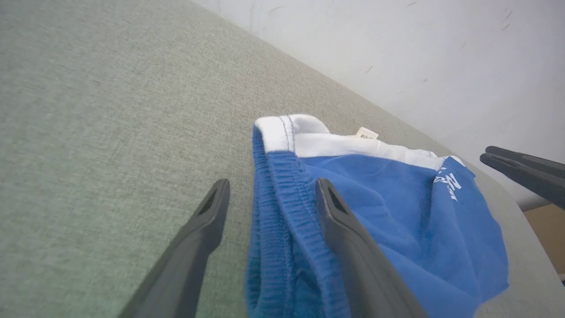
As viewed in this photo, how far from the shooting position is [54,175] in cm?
10.2

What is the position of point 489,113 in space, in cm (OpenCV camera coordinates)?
(52.5, -10.3, 53.2)

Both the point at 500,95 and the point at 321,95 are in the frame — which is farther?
the point at 500,95

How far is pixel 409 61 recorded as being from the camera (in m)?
0.444

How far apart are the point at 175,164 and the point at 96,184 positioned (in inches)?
1.54

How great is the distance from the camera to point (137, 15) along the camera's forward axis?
0.194 metres

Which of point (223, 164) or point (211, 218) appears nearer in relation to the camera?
point (211, 218)

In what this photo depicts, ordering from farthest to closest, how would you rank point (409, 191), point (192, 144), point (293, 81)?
1. point (293, 81)
2. point (409, 191)
3. point (192, 144)

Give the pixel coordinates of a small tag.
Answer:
(366, 133)

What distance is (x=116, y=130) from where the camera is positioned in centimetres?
12.7

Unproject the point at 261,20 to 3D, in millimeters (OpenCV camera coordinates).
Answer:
(-39, -250, 406)

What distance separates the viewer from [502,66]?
0.433 meters

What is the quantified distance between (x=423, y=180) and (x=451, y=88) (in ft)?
1.314

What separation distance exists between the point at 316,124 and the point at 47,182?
0.462 ft

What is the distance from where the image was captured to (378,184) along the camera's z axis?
0.577 feet

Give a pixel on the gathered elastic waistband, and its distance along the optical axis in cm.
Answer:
(282, 194), 10.0 cm

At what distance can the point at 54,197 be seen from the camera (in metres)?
0.098

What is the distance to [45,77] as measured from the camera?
0.125 meters

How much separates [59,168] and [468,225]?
11.95 inches
